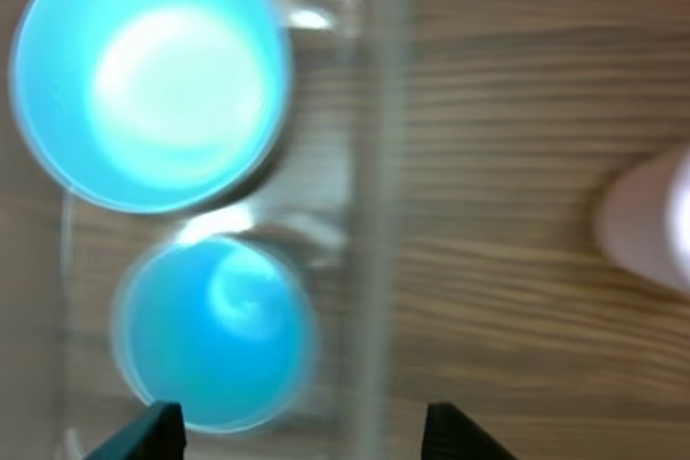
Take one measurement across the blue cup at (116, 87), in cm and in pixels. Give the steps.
True size ≈ 12.1 cm
Edges: (11, 87), (289, 87)
Apparent size = 289 - 11 = 278 px
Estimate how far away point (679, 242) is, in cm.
18.6
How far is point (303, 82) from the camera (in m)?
0.279
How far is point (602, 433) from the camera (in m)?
0.269
